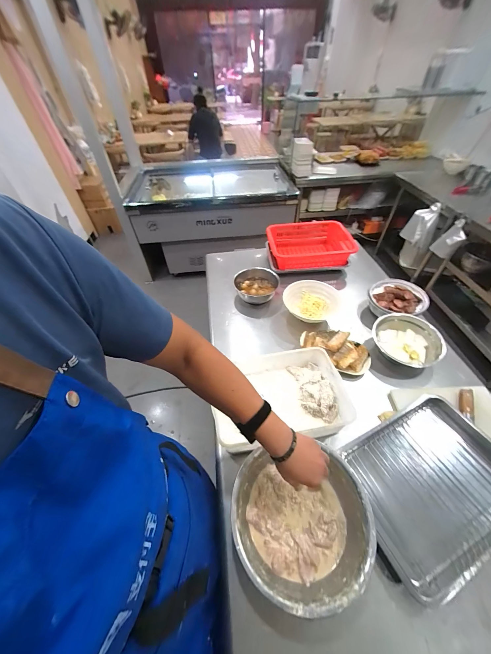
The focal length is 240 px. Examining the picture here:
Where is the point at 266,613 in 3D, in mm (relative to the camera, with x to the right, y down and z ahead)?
(41, 548, 459)

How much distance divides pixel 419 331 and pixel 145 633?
0.976 meters

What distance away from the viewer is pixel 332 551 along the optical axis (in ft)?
1.651

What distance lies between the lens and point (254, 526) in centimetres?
53.2

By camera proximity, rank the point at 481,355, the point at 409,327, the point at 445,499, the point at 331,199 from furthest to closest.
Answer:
the point at 331,199, the point at 481,355, the point at 409,327, the point at 445,499

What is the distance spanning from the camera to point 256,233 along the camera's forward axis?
2.114 meters

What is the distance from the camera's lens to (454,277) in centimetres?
191.8

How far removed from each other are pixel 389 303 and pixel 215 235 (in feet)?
5.323

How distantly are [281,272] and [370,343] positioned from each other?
0.509 meters

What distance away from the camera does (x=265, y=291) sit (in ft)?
3.451

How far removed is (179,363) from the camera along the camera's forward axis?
0.411 m

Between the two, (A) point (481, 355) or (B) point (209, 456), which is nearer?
(B) point (209, 456)

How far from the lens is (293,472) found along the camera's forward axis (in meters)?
0.437

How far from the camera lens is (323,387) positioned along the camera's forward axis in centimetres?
68.6

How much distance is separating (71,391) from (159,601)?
0.942ft

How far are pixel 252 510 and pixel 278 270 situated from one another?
2.995 feet

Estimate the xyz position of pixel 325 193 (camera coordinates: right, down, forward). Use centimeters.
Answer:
(75.8, -127.6, 228.5)

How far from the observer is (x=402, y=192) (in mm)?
2202

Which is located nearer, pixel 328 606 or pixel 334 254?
pixel 328 606

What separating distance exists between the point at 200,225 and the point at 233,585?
2.087m

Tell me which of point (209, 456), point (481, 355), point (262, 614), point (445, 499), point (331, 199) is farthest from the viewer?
point (331, 199)

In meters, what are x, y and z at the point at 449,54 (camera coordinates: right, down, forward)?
(1.457, -1.950, 1.717)

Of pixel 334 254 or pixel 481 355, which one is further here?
pixel 481 355
